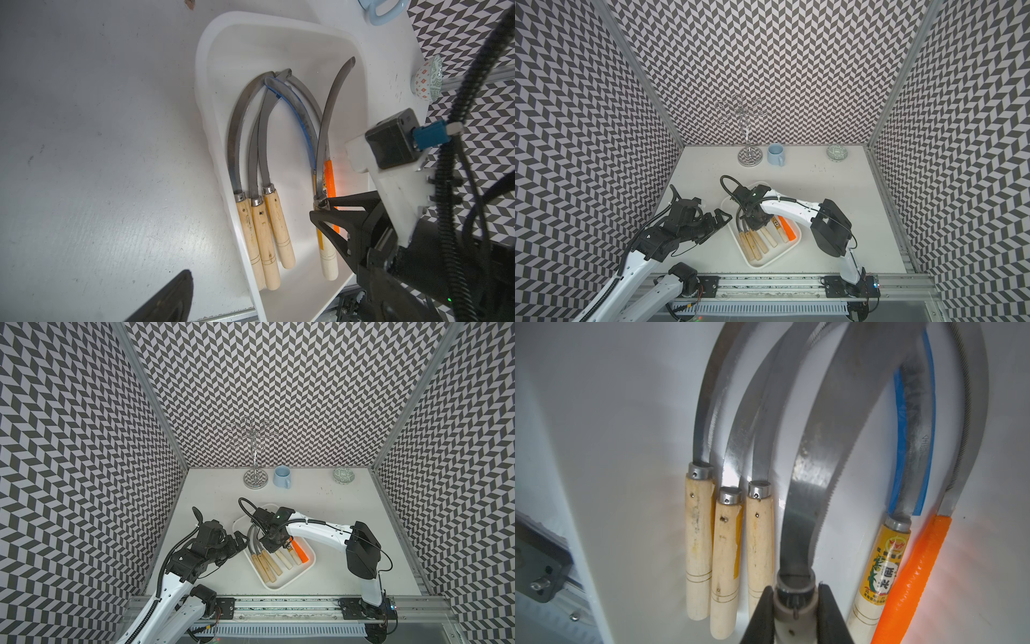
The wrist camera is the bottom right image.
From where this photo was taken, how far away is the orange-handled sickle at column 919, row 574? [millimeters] That's 133 millimeters.
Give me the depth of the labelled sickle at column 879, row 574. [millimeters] Somewhere near 136 millimeters.
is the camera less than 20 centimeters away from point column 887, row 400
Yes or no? yes
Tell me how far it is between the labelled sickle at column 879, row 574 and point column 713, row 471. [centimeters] ~14.7 centimeters
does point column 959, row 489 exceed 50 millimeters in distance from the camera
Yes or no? yes
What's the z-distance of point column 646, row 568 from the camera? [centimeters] 12.8 centimeters.
